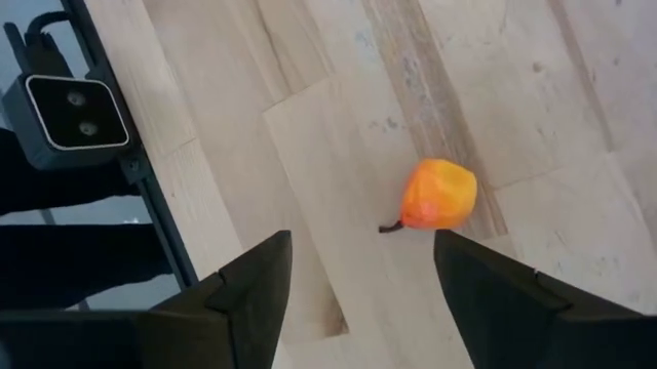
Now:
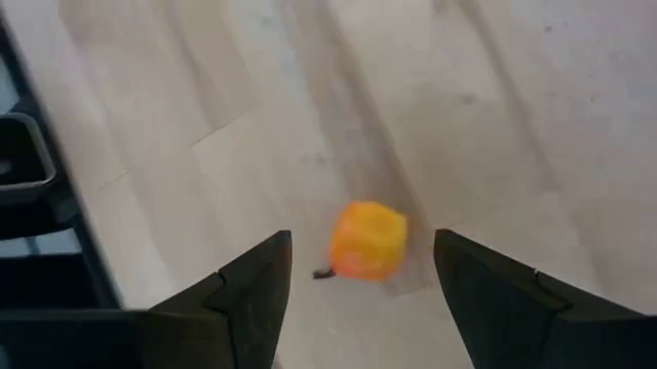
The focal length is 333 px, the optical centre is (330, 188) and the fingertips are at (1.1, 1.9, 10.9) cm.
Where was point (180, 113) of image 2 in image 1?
[252, 80]
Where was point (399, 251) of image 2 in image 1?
[467, 205]
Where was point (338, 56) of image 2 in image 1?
[412, 28]
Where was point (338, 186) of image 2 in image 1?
[407, 147]
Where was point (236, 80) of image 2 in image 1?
[310, 50]
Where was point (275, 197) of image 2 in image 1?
[345, 159]
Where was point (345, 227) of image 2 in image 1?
[413, 184]
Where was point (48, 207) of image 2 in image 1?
[122, 169]
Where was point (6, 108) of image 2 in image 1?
[82, 75]
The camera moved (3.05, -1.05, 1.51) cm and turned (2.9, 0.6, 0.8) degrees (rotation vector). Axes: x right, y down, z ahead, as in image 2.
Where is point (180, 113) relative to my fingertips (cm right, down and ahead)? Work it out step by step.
Same point in image 1: (252, 80)
Lens distortion: small
Without the rotation = (252, 80) rotated by (-2.9, -0.6, -0.8) degrees = (248, 99)
Disparity in x = 248 - 180 = 68 px
Pixels from centre = 248 - 330 = -82 px
Depth = (focal length * move right - pixels from centre * move ahead) / disparity = (333 * 3.05 - (-82) * 1.51) / 68 = (1015.65 - (-123.82)) / 68 = 1139.47 / 68 = 16.8 cm
Right of the camera = (x - centre x) * depth / focal length = (180 - 330) * 16.8 / 333 = -7.6 cm
Down from the camera = (y - centre y) * depth / focal length = (113 - 188) * 16.8 / 333 = -3.8 cm
Offset = (right, down, depth) - fingertips = (-7.6, -3.8, 16.8) - (1.1, 1.9, 10.9) = (-8.7, -5.7, 5.9) cm
Would closing now pinch that exact spot? no
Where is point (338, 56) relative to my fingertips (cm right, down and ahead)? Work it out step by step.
Same point in image 1: (412, 28)
Lens distortion: small
Without the rotation = (412, 28) rotated by (-2.9, -0.6, -0.8) degrees = (404, 48)
Disparity in x = 404 - 338 = 66 px
Pixels from centre = 404 - 330 = 74 px
Depth = (focal length * move right - pixels from centre * move ahead) / disparity = (333 * 3.05 - 74 * 1.51) / 66 = (1015.65 - 111.74) / 66 = 903.91 / 66 = 13.7 cm
Right of the camera = (x - centre x) * depth / focal length = (338 - 330) * 13.7 / 333 = 0.3 cm
Down from the camera = (y - centre y) * depth / focal length = (56 - 188) * 13.7 / 333 = -5.4 cm
Offset = (right, down, depth) - fingertips = (0.3, -5.4, 13.7) - (1.1, 1.9, 10.9) = (-0.8, -7.3, 2.8) cm
Would closing now pinch that exact spot? no
